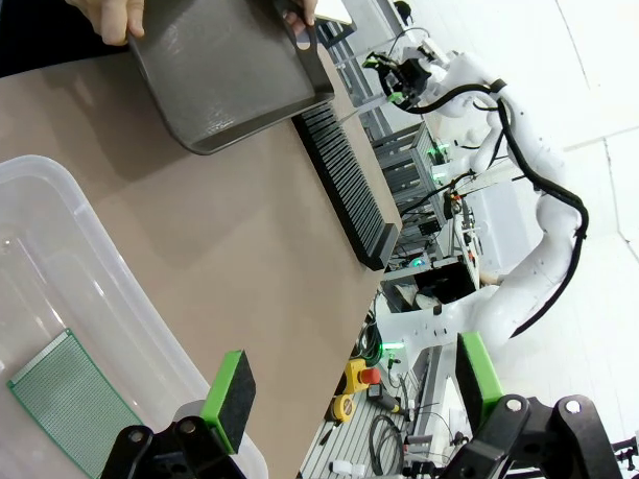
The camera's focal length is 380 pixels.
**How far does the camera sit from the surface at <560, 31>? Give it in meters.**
2.98 metres

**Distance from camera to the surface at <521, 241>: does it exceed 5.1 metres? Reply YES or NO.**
NO

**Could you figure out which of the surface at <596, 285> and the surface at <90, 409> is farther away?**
the surface at <596, 285>

